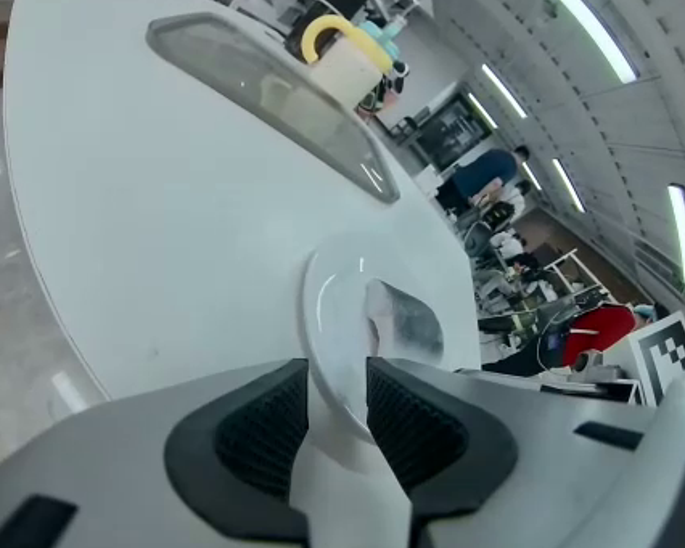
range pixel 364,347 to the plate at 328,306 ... 1.3 inches.
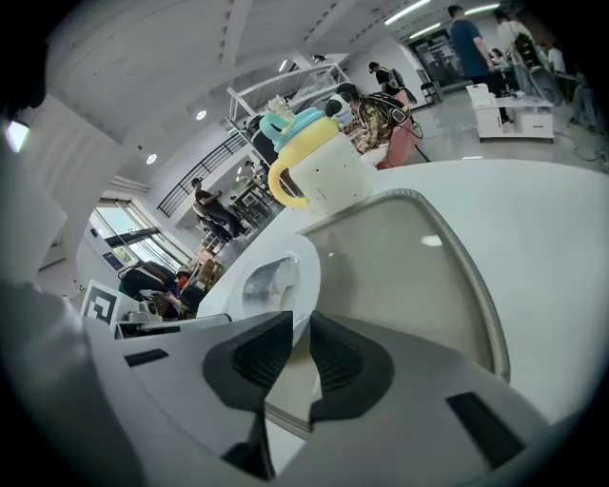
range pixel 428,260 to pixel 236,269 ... 17.5 inches.
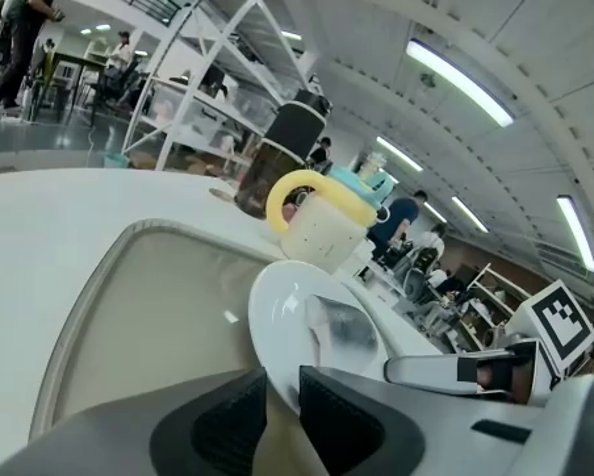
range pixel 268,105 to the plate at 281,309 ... 96.9 inches.
